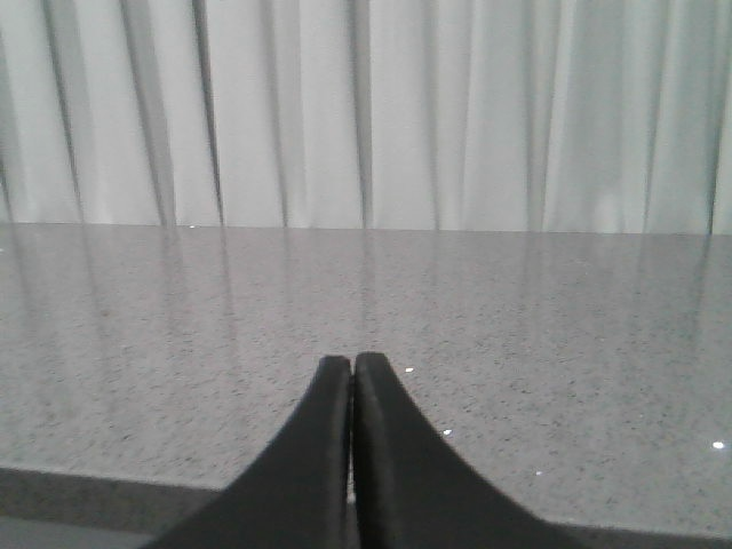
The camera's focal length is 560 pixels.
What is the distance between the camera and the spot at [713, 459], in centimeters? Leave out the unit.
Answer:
33.2
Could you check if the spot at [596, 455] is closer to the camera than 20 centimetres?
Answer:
no
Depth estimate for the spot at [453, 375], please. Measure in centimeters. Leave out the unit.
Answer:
43.7
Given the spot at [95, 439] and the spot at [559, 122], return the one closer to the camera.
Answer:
spot at [95, 439]
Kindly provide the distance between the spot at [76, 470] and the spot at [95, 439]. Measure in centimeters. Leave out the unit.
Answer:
3.0
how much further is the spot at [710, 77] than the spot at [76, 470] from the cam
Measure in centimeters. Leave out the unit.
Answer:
43.6
